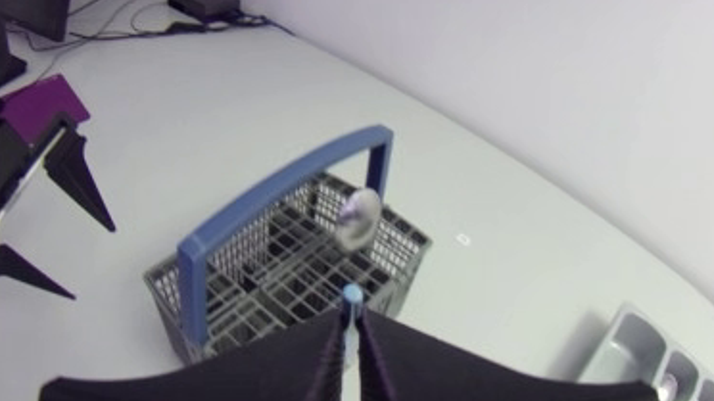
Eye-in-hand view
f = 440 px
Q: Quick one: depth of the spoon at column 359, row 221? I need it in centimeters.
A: Maybe 29.8 cm.
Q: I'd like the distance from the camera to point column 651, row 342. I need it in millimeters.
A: I'd estimate 436 mm.
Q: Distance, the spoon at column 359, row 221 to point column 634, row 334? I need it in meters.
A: Straight line: 0.413 m.
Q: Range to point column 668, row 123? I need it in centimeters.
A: Roughly 55.8 cm.
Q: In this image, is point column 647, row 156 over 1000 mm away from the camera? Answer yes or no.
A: no
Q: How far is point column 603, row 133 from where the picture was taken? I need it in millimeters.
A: Looks like 650 mm.
